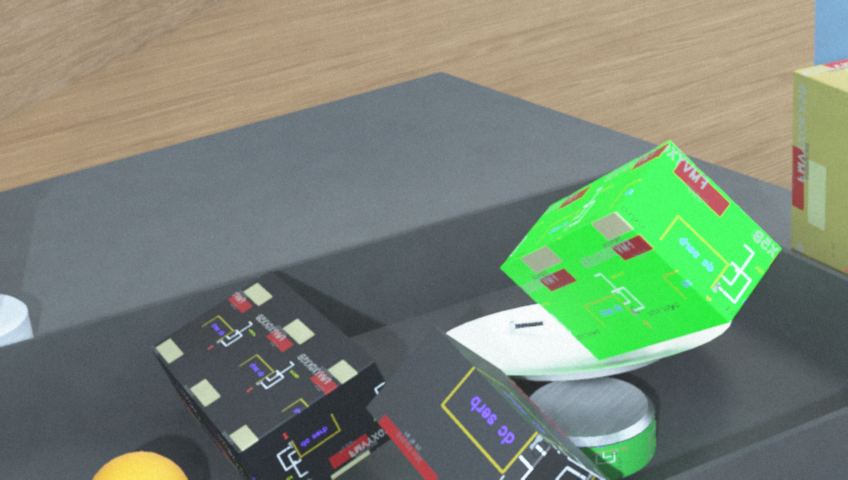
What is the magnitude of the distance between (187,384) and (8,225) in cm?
54.3

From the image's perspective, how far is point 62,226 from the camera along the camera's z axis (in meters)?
1.37

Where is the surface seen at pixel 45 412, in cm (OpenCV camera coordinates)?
(-26.6, 12.1, 98.8)

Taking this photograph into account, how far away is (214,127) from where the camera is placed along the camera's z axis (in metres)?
3.75

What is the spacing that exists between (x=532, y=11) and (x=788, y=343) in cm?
367.3

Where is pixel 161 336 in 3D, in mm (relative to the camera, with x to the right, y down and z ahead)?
(-189, 69, 1012)

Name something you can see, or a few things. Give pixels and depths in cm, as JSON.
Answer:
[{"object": "box", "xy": [642, 256], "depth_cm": 80.2}]

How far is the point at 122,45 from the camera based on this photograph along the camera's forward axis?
14.776ft

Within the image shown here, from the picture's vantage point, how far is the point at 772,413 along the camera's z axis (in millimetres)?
930

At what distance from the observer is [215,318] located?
0.98 metres

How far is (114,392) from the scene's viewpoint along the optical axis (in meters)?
1.01

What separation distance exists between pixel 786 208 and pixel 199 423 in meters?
0.57

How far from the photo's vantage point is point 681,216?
79.9 cm

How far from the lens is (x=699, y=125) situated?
3.42 m

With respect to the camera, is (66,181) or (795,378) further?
(66,181)

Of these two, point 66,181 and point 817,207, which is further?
point 66,181

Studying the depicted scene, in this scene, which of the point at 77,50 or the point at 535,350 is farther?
the point at 77,50

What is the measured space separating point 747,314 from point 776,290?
4.5 centimetres
